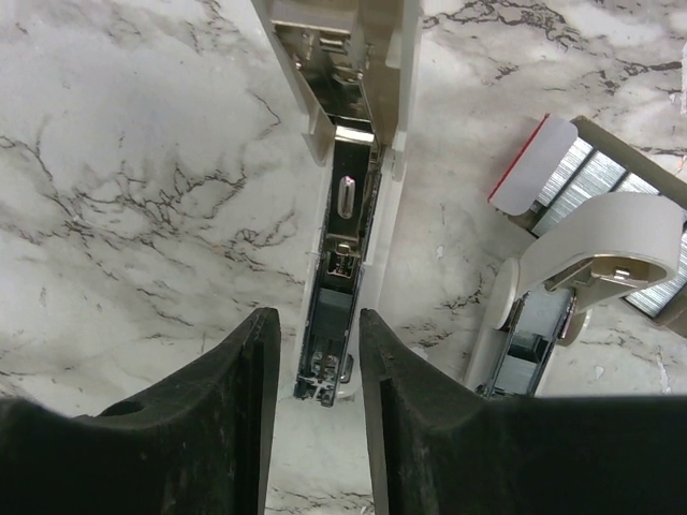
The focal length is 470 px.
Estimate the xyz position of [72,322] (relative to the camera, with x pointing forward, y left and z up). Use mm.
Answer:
(214, 127, -30)

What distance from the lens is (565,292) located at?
0.154 m

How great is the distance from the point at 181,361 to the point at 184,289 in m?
0.034

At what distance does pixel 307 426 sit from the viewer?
20.5cm

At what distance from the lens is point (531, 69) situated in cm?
16.1

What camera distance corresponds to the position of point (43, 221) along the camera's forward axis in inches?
8.09

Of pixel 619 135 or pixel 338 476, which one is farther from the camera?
pixel 338 476

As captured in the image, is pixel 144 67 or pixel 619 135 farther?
pixel 144 67

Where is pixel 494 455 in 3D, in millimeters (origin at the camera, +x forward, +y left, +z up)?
(33, -11, -14)

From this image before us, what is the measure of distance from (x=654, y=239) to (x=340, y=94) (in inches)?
2.94

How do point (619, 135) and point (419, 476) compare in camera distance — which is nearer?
point (419, 476)

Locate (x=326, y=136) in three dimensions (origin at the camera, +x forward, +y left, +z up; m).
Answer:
(0.124, 0.004, 0.032)

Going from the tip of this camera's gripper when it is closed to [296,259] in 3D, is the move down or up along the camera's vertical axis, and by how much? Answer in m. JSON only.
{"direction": "up", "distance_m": 0.019}

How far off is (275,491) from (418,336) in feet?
0.339

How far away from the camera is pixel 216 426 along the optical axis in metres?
0.073

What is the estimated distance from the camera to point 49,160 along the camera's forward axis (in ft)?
0.652

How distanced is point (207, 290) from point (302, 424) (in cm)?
7.2

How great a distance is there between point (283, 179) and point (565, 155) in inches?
3.93

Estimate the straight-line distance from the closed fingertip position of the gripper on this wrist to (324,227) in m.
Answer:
0.030

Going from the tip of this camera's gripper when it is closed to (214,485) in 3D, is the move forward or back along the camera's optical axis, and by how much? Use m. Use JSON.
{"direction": "back", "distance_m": 0.078}

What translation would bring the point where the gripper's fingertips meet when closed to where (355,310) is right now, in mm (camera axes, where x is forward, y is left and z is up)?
(15, -12, 1)

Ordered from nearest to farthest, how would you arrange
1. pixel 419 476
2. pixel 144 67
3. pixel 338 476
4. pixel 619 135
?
pixel 419 476
pixel 619 135
pixel 144 67
pixel 338 476

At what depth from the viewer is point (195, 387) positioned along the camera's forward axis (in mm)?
84

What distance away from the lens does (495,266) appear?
0.581 feet

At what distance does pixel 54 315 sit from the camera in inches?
8.48

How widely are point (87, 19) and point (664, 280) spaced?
21.6 centimetres

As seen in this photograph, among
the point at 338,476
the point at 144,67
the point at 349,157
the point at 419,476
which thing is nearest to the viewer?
the point at 419,476
